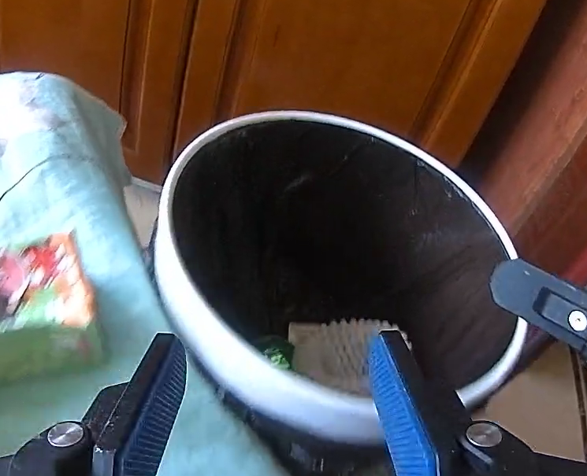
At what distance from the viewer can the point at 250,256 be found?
33.8 cm

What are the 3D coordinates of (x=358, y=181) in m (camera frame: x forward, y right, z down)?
(0.337, 0.045, -0.039)

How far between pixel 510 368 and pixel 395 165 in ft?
0.534

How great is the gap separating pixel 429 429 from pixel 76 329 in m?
0.130

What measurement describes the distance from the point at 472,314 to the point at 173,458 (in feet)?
0.656

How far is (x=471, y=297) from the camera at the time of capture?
0.291 metres

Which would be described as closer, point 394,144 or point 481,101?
point 394,144

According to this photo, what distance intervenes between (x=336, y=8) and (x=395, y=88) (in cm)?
14.5

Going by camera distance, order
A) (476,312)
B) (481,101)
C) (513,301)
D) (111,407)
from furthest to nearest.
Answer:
(481,101) → (476,312) → (513,301) → (111,407)

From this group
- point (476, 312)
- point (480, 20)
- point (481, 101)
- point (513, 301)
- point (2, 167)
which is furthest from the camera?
point (481, 101)

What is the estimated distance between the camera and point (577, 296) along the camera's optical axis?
0.138 metres

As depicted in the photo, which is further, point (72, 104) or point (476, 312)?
point (72, 104)

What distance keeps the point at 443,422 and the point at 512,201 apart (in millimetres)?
664

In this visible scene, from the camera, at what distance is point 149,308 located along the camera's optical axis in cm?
20.6

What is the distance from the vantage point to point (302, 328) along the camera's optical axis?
1.200ft

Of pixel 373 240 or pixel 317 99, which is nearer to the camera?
pixel 373 240

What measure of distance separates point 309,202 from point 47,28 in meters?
0.615

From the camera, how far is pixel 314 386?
0.572 ft

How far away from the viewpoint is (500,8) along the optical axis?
1.797 ft

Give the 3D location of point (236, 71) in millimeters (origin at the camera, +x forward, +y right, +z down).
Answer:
(691, -83, -247)

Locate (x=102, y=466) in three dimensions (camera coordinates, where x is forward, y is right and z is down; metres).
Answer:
(0.069, -0.031, 0.038)

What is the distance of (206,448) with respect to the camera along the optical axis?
0.172 m

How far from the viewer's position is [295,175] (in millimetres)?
330
